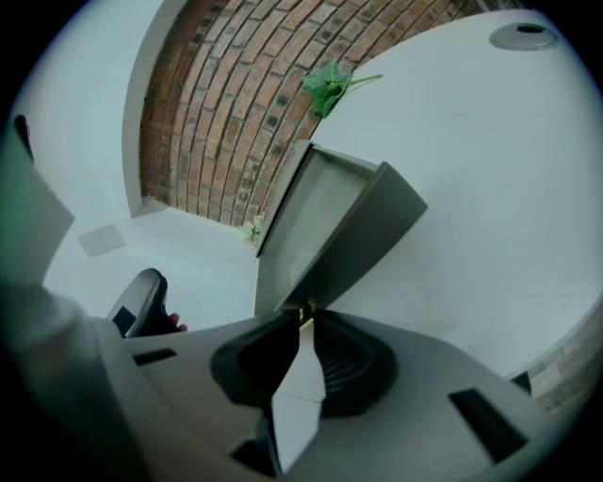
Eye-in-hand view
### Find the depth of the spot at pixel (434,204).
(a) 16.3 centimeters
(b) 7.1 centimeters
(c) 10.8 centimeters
b

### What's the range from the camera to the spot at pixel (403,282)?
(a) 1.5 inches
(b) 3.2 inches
b

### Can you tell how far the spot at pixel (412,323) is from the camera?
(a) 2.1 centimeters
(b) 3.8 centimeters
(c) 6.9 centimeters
c

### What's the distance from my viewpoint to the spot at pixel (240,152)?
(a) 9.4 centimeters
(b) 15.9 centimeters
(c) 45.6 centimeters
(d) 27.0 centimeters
c

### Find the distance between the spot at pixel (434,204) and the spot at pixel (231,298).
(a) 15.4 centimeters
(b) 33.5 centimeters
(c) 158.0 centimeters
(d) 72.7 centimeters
d

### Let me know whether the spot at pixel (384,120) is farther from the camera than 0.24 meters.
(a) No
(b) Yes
a

